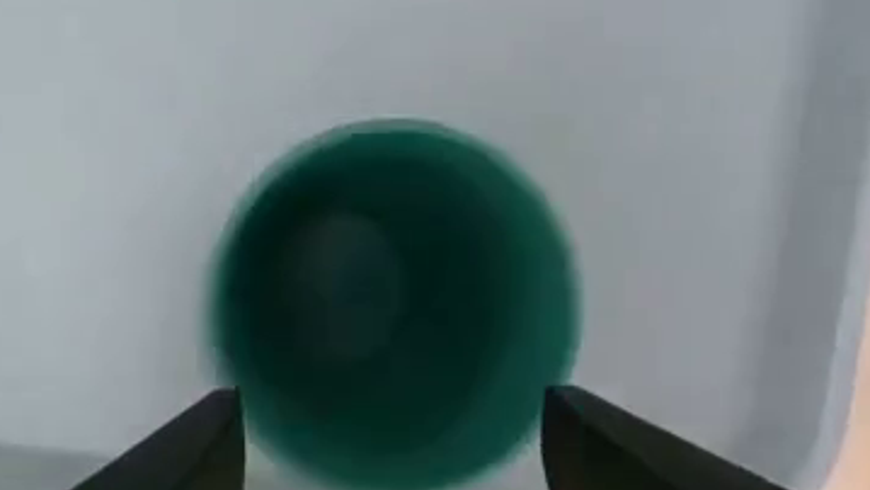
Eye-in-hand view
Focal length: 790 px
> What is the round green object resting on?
The green object is resting on a pale grey surface.
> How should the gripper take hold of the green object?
Grip opposite sides gently.
> Say how far the tool tip is from the cup seen at (x=391, y=304).
about 15.1 cm
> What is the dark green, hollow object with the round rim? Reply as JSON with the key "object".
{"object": "cup"}
